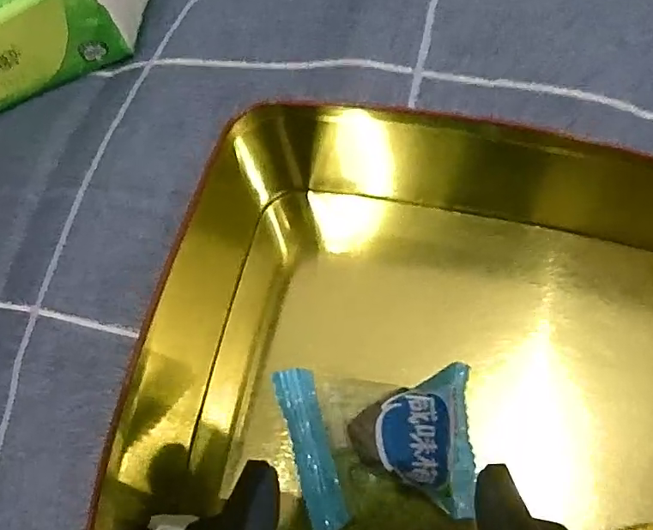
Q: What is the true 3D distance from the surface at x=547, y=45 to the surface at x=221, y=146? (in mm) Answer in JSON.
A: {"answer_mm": 155}
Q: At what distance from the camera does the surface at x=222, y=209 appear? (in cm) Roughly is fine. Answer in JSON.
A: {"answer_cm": 15}
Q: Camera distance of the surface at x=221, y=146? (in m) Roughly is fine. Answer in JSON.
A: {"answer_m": 0.14}
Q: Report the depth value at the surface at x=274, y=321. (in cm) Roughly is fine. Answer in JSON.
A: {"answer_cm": 17}
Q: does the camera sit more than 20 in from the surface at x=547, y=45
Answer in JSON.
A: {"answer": false}
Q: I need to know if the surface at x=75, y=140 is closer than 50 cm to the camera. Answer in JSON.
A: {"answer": true}
